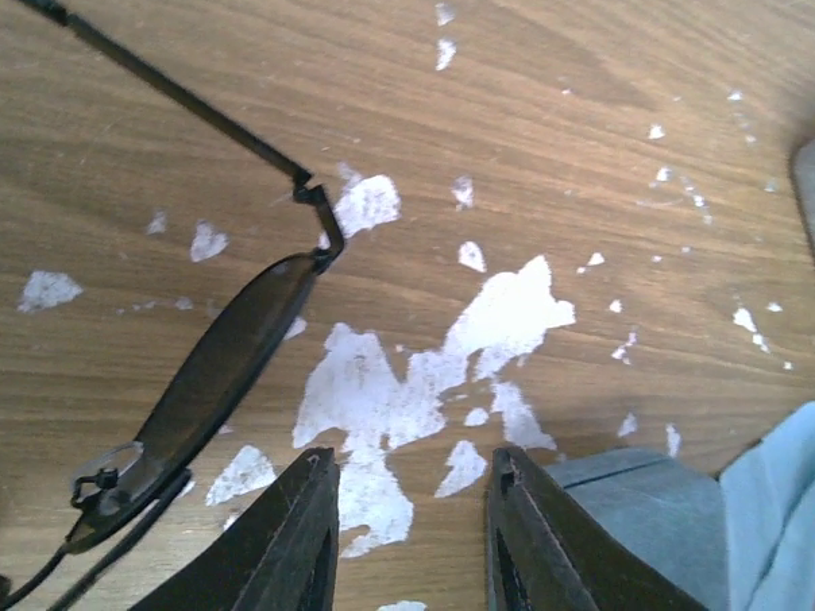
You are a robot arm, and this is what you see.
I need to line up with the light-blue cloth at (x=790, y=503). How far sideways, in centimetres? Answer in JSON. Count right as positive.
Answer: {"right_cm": 16.0}
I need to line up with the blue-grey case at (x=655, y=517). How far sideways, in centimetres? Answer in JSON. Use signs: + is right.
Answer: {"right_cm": 6.5}
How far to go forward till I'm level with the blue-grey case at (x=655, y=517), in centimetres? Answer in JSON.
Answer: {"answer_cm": 3.0}
